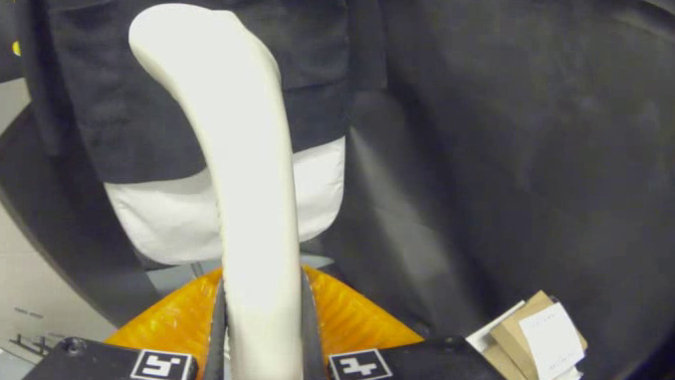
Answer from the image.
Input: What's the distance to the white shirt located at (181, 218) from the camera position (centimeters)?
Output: 38.6 cm
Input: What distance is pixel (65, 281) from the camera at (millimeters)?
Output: 297 mm
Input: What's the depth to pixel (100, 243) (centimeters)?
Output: 43.9 cm
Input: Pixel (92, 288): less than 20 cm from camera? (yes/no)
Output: no
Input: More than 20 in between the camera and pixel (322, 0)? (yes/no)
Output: no
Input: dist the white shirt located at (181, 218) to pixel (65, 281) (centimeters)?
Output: 20.5 cm
